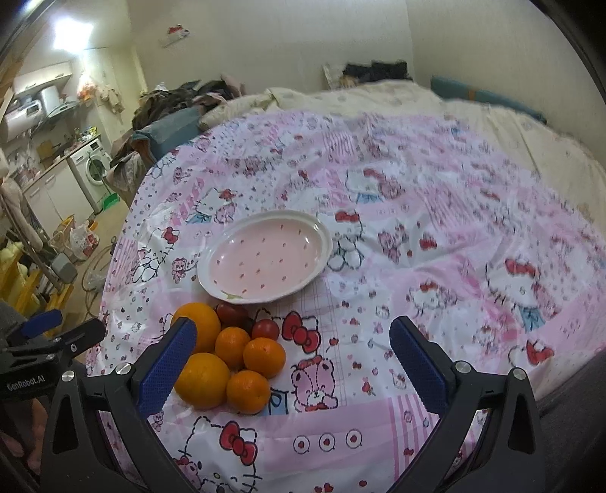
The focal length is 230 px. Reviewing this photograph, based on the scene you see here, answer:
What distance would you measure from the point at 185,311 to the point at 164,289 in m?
0.101

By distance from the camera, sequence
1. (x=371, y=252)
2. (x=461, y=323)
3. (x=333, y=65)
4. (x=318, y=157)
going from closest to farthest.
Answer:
(x=461, y=323)
(x=371, y=252)
(x=318, y=157)
(x=333, y=65)

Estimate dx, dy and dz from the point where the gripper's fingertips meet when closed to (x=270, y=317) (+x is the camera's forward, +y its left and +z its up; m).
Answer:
(0.148, 0.028, -0.042)

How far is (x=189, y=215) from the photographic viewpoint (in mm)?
445

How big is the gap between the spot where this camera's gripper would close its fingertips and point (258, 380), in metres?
0.106

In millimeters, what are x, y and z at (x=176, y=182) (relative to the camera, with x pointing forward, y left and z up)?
(543, 309, 184)

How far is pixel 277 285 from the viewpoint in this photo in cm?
30.6

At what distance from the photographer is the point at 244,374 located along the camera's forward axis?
0.193 m

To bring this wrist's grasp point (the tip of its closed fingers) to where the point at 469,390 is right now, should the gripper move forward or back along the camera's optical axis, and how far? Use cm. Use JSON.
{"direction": "back", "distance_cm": 8.2}

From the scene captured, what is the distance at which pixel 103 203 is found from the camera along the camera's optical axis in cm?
207.3

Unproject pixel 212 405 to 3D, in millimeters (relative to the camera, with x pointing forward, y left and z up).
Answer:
(181, 78, -148)

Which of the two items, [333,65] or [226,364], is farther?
[333,65]

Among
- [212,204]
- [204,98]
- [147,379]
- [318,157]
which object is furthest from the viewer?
[204,98]

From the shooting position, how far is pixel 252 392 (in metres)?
0.179

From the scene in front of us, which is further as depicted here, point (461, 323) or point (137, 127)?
point (137, 127)

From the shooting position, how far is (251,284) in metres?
0.315

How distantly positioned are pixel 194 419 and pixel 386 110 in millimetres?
1216

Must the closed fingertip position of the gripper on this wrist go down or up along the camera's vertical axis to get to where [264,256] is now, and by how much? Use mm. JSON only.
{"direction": "up", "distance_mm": 31}

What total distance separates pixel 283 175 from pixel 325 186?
103 mm

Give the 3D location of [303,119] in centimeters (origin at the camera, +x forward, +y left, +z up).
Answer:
(75.2, -3.7, 48.1)

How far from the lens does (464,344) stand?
0.606 feet

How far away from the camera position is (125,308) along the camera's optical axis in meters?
0.285

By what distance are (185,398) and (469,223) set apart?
455 mm

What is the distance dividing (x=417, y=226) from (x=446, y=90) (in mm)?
1307

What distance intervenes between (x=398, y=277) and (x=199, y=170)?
1.844ft

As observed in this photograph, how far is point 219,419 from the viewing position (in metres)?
0.177
